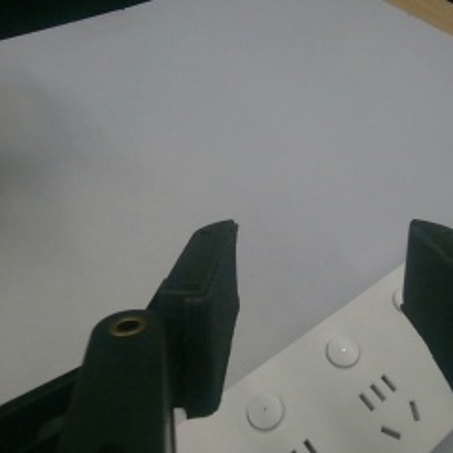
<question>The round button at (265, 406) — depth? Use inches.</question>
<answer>7 in</answer>
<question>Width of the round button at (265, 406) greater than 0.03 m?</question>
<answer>Nope</answer>
